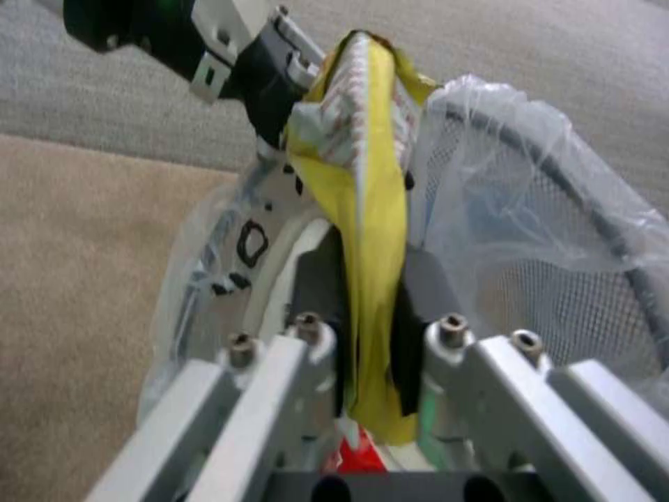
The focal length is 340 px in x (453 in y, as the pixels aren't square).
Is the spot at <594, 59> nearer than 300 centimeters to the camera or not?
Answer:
yes
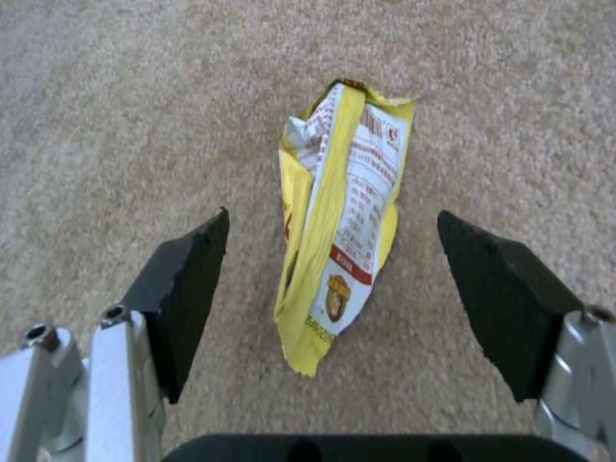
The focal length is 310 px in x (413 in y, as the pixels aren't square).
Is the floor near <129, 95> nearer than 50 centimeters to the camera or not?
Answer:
yes
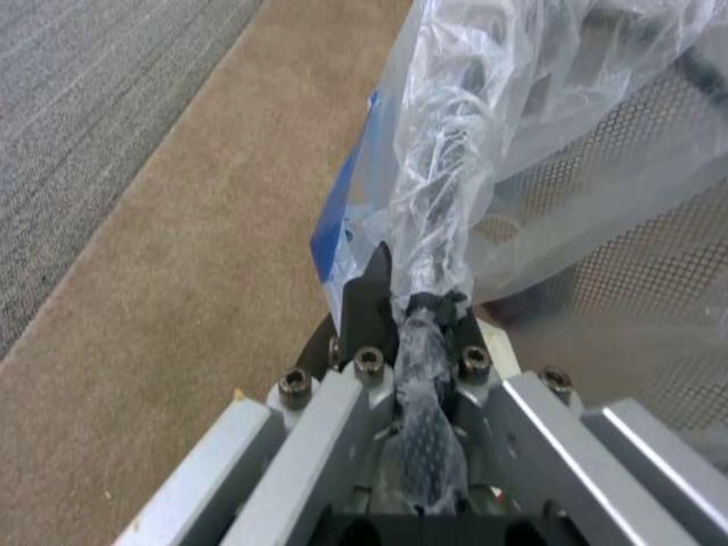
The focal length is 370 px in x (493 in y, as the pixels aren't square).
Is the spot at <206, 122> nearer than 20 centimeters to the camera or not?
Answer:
no
